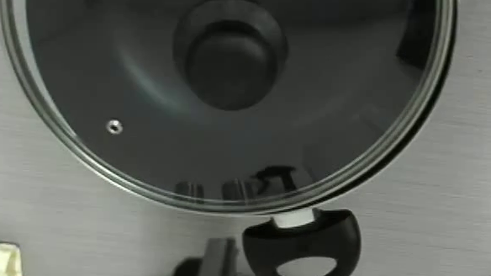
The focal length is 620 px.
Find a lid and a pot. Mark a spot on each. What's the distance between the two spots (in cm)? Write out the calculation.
Lid: pixel (124, 55), depth ≈ 43.6 cm
Pot: pixel (343, 246), depth ≈ 41.1 cm
Offset across the image ≈ 20.2 cm
Depth offset = 43.6 − 41.1 = 2.5 cm
Distance = √(offset across the image² + depth offset²) = √(20.2² + 2.5²) = 20.4 cm
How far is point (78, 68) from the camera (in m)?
0.393
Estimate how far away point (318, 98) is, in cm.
43.9
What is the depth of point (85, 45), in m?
0.408
